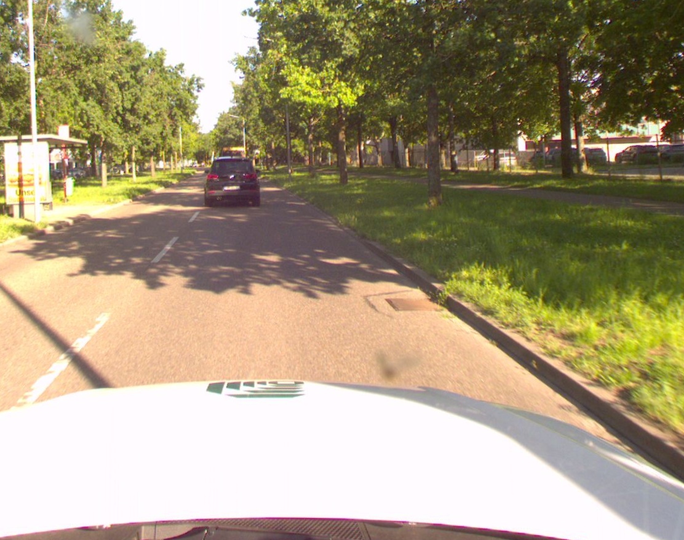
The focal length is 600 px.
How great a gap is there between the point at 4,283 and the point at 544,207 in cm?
1116

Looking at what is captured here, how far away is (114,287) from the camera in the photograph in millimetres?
7192

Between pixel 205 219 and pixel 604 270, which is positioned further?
pixel 205 219

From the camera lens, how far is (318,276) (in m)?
7.96

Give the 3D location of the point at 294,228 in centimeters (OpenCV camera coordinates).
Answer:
(-113, -92, 1344)

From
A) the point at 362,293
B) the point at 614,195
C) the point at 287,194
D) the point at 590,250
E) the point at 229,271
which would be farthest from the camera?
the point at 287,194

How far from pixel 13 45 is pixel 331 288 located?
20.3 metres

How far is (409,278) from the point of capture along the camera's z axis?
8.02 m

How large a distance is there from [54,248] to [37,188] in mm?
5152

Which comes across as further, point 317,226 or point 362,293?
point 317,226

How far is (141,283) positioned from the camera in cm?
744

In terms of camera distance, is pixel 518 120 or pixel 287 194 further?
pixel 518 120

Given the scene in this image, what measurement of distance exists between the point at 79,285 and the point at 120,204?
16.6m

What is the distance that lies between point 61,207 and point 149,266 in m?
15.3

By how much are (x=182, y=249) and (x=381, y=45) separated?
8.13 meters

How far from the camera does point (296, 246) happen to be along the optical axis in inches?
417

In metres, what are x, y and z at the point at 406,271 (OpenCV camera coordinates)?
(0.77, -0.01, 8.30)

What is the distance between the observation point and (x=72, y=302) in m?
6.48

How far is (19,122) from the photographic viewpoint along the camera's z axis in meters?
23.8

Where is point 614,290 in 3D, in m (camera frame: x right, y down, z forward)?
(2.56, 0.14, 6.42)

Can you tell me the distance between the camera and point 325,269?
8508 millimetres

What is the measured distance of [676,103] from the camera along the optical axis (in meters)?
22.1

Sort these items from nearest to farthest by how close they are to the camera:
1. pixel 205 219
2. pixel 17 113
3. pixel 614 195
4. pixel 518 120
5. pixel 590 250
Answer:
pixel 590 250
pixel 205 219
pixel 614 195
pixel 17 113
pixel 518 120
